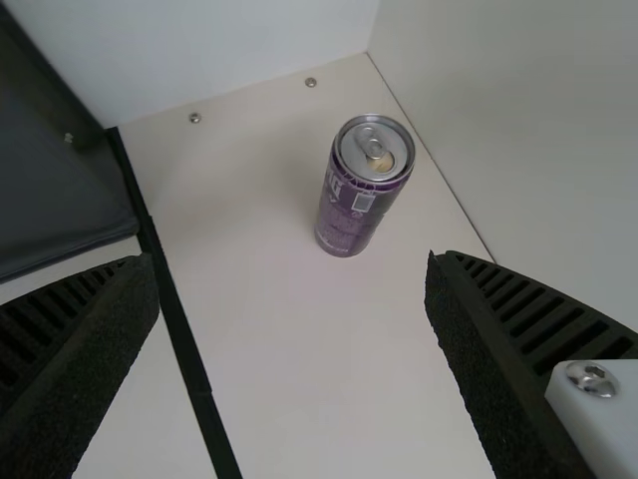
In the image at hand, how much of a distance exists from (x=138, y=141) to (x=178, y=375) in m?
0.245

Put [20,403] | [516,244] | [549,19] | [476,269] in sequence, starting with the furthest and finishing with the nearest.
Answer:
1. [516,244]
2. [549,19]
3. [476,269]
4. [20,403]

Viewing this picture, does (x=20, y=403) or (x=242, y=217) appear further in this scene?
(x=242, y=217)

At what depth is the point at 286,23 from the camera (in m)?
0.393

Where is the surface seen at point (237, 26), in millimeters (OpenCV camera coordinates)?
(-78, -203, 371)

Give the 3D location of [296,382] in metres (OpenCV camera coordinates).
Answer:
(-0.020, 0.126, 0.344)

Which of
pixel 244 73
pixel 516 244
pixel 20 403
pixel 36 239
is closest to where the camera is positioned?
pixel 20 403

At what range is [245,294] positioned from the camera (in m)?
0.367

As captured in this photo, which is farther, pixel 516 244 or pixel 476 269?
pixel 516 244

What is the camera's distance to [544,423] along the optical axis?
5.9 centimetres

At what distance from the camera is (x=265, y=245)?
38.5 cm

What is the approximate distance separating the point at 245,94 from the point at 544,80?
30.2 cm

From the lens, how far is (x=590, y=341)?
7.5cm

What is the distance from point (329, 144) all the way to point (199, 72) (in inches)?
6.02

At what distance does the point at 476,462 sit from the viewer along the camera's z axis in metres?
0.335

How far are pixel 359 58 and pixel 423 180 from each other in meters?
0.177

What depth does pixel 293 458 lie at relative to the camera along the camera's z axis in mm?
324

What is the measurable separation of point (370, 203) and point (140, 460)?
0.903ft

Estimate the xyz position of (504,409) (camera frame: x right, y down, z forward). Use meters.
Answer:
(0.033, 0.030, 0.068)

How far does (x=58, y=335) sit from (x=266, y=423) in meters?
0.288

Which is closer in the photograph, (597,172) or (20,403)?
(20,403)

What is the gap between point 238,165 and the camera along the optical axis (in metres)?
0.413

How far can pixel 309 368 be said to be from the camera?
13.76 inches
